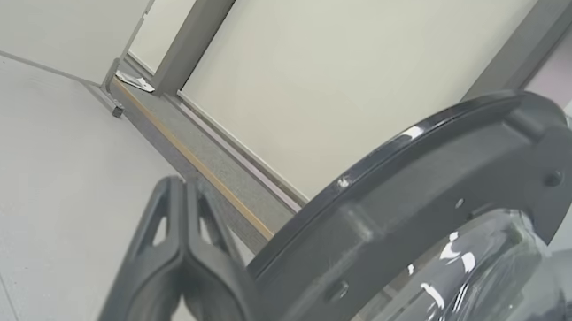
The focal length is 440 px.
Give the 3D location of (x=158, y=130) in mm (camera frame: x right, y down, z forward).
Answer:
(-550, -128, 1842)

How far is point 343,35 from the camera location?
72.21 inches

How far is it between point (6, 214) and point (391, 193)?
0.982 meters

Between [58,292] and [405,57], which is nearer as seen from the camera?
[58,292]

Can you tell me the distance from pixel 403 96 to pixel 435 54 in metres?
0.180

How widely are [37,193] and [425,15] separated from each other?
4.714 feet

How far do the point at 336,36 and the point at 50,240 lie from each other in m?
1.372

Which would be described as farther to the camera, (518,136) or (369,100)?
(369,100)

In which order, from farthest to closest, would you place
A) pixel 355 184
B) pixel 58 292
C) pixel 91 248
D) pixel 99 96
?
pixel 99 96 → pixel 91 248 → pixel 58 292 → pixel 355 184

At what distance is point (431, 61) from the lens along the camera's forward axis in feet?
5.423

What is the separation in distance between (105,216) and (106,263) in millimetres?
210

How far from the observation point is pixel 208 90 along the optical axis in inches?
88.38

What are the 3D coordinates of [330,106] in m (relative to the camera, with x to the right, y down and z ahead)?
(0.177, -0.221, 1.857)

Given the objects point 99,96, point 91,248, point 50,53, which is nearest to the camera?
point 91,248

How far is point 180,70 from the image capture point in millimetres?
2258

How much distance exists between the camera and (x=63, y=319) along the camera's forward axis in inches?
30.70

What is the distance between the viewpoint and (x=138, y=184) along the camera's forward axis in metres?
1.444

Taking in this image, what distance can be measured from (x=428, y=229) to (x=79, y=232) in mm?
979

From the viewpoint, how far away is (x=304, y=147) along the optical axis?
6.312 ft

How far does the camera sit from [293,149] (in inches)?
76.69

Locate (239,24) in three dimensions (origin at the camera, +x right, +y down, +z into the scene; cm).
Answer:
(-22.7, -67.4, 213.5)

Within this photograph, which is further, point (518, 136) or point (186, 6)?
point (186, 6)

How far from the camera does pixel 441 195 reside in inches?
10.64
